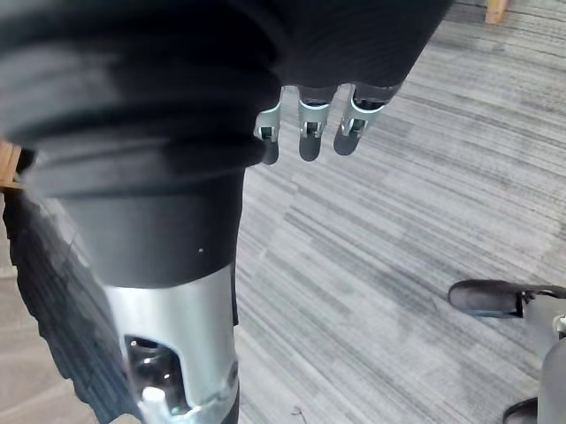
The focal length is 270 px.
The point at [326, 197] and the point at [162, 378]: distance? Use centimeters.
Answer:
Approx. 66.8 cm
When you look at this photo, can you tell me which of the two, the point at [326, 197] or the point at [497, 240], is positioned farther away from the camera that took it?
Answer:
The point at [326, 197]
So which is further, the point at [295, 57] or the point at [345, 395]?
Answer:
The point at [345, 395]
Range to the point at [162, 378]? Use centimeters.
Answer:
Approx. 5.7 cm
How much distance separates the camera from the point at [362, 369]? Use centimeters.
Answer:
Approx. 61.9 cm
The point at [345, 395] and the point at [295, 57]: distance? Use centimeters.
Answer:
Approx. 74.0 cm
